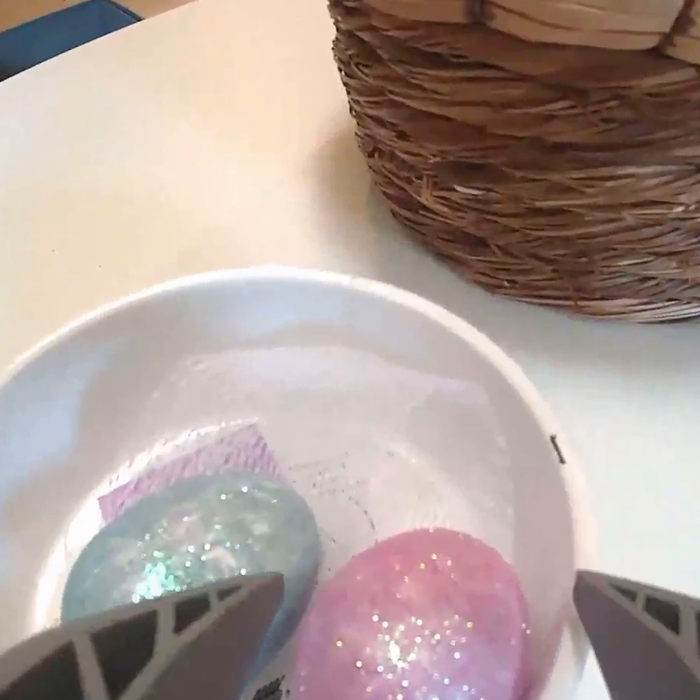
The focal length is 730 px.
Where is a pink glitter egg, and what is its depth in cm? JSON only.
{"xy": [411, 641], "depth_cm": 11.6}
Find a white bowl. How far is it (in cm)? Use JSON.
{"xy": [385, 405], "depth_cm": 18.3}
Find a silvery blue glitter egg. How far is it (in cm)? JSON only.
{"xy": [212, 528], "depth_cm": 13.3}
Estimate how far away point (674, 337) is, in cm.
24.2
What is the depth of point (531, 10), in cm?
15.2
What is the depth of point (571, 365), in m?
0.232
